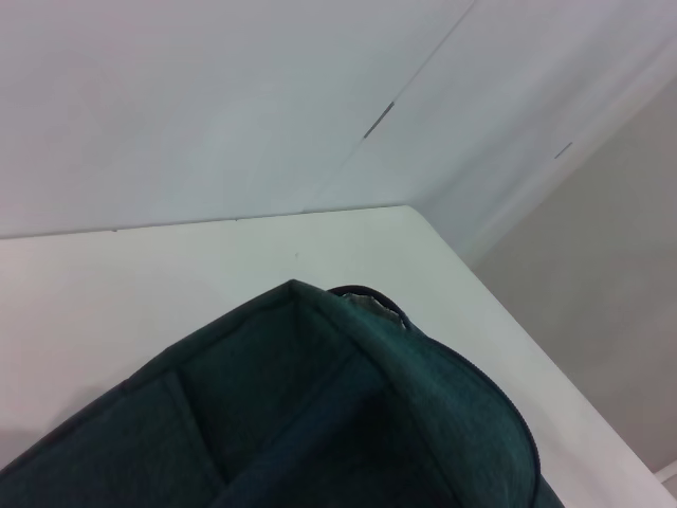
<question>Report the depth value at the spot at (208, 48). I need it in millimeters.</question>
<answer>It's about 365 mm away.</answer>
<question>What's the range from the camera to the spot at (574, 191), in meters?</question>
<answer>Depth: 1.442 m.</answer>
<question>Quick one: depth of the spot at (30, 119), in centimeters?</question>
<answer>32.8 cm, roughly.</answer>
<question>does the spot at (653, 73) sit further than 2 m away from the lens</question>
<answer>No.</answer>
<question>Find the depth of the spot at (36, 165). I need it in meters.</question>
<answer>It's 0.359 m away.</answer>
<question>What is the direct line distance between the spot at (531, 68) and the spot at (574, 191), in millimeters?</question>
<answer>Approximately 793 mm.</answer>
